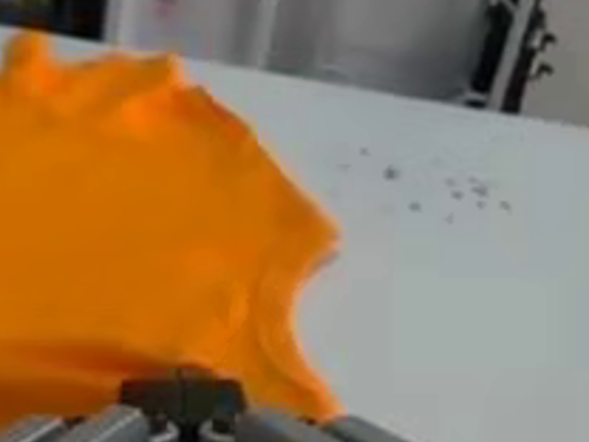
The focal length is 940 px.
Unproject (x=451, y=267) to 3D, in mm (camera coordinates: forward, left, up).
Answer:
(516, -80, -24)

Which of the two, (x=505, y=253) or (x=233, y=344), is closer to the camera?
(x=233, y=344)

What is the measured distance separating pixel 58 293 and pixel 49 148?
0.148 m

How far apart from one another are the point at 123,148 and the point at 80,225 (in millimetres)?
97

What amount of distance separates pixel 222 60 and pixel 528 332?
1292mm

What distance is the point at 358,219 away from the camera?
0.543 metres

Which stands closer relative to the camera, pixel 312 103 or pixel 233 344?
pixel 233 344

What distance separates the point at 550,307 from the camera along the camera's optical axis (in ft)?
1.647

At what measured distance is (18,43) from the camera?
0.611 m

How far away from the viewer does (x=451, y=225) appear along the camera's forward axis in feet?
1.840

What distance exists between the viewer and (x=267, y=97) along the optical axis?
2.239 feet

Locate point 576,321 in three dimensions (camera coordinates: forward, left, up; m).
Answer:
(0.496, -0.136, -0.049)

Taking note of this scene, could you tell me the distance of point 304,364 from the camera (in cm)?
40.1

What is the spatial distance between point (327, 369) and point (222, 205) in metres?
0.139

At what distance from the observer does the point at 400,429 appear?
1.277ft

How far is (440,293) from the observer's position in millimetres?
489

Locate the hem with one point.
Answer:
(69, 366)

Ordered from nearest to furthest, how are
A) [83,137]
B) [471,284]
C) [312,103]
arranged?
[471,284]
[83,137]
[312,103]
